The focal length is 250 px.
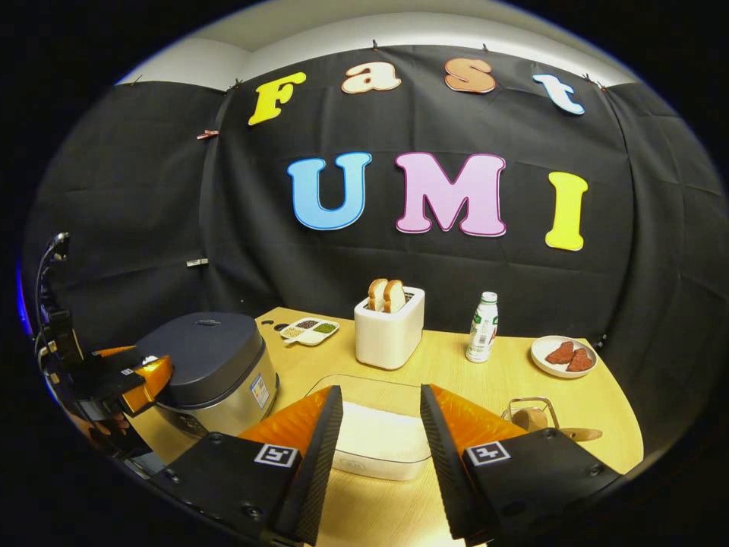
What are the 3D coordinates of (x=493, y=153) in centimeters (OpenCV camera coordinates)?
(42.0, -46.3, 63.8)

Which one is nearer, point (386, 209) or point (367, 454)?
point (367, 454)

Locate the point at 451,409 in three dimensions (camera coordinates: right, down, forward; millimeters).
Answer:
(44, 80, 102)

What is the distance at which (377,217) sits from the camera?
812mm

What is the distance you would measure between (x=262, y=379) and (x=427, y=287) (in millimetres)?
626

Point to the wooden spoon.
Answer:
[572,434]

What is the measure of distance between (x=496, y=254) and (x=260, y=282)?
901 millimetres

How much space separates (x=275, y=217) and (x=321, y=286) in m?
0.36

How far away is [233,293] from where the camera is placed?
0.95m

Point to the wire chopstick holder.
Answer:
(531, 417)

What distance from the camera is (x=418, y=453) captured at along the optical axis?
273 millimetres

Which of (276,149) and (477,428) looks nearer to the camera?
(477,428)

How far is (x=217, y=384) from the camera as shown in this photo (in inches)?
9.16

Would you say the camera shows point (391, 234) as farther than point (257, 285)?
No

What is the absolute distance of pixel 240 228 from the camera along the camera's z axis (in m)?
0.88

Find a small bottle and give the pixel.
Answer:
(483, 317)

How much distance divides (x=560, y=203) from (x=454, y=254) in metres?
0.45

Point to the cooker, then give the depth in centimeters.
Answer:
[216, 372], 23.6 centimeters

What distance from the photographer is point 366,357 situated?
56.1 cm

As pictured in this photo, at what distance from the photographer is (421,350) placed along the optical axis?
2.064 feet

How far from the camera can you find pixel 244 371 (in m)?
0.29

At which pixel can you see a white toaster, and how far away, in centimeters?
[388,327], 51.4 centimeters

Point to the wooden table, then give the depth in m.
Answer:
(470,380), 0.472 m
